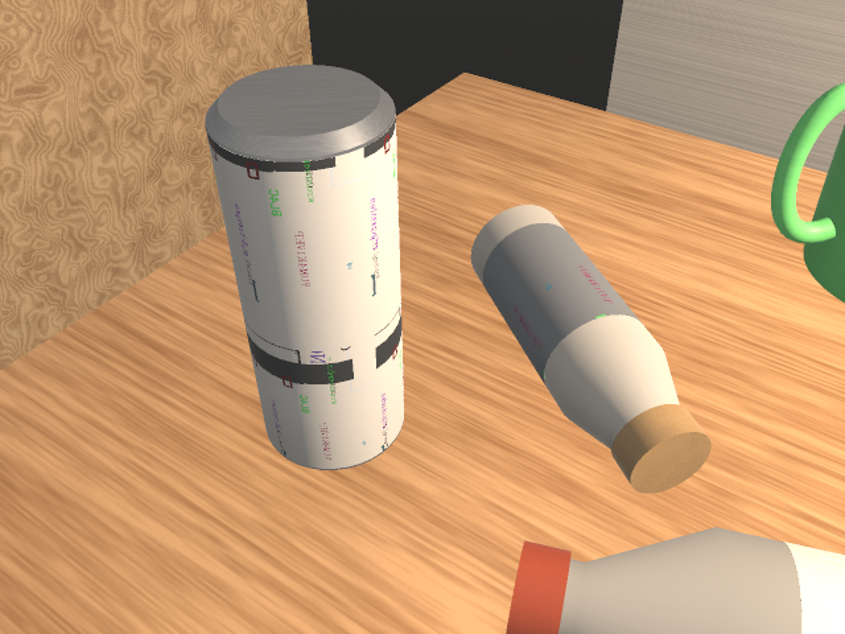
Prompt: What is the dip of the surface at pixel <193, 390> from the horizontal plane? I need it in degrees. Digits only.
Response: 0

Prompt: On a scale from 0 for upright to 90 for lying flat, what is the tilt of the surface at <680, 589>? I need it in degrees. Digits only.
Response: 62

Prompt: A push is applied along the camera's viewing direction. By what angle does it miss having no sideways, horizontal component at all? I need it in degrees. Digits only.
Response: 49

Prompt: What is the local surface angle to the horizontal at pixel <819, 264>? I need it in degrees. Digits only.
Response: 87

